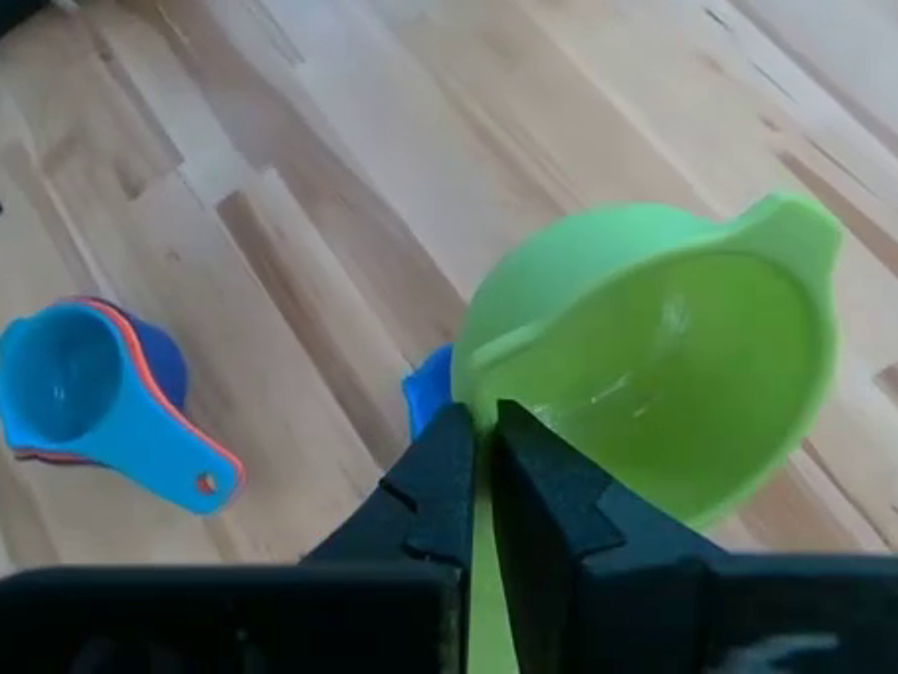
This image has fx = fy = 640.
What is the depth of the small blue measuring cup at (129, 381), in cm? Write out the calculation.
Real size ≈ 7.3 cm
Endpoints: (104, 465), (147, 325)
Size in the image = √((147 − 104)² + (465 − 325)²) = 146 px
Depth = focal length × real size ÷ size in the image = 640 × 7.3 ÷ 146 = 32.0 cm
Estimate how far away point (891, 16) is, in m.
0.344
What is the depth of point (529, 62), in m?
0.378
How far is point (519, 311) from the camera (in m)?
0.112
